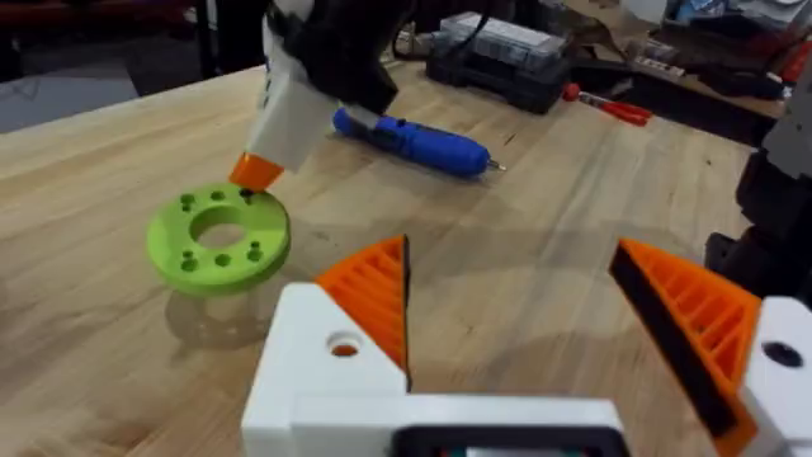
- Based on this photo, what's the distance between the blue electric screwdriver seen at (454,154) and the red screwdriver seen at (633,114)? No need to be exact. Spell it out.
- Forty-six centimetres.
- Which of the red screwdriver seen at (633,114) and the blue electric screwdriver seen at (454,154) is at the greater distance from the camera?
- The red screwdriver.
